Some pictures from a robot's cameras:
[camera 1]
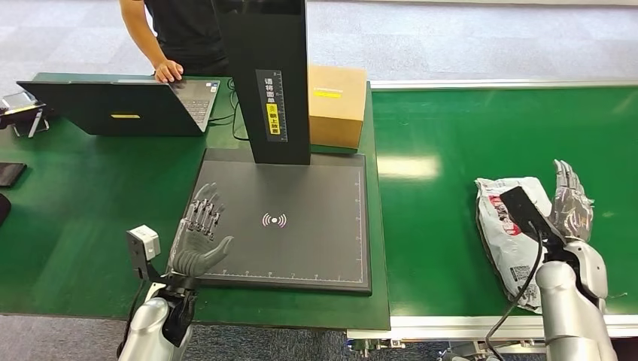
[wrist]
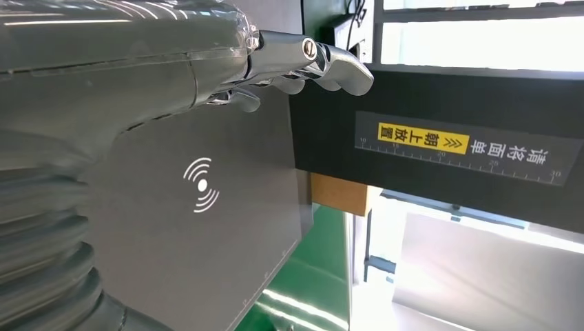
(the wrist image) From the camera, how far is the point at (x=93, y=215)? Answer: Roughly 17.8 centimeters from the viewpoint.
